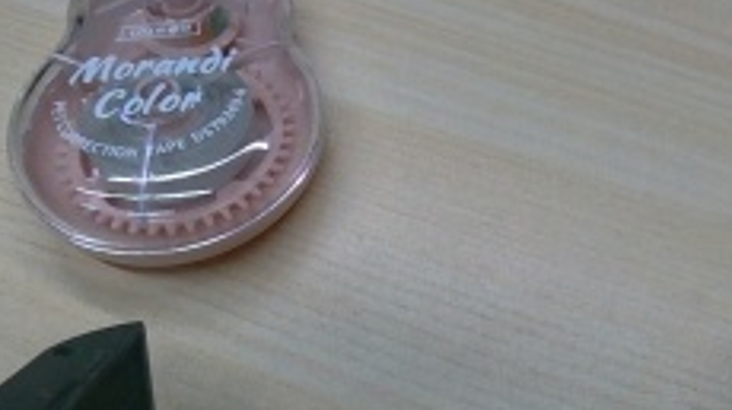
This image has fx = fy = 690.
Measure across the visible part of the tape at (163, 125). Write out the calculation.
Actual size ≈ 5.0 cm
Edges: (60, 38), (313, 172)
Size in the image = √((313 − 60)² + (172 − 38)²) = 286 px
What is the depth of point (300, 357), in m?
0.108
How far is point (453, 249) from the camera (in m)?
0.117
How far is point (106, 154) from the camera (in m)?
0.107
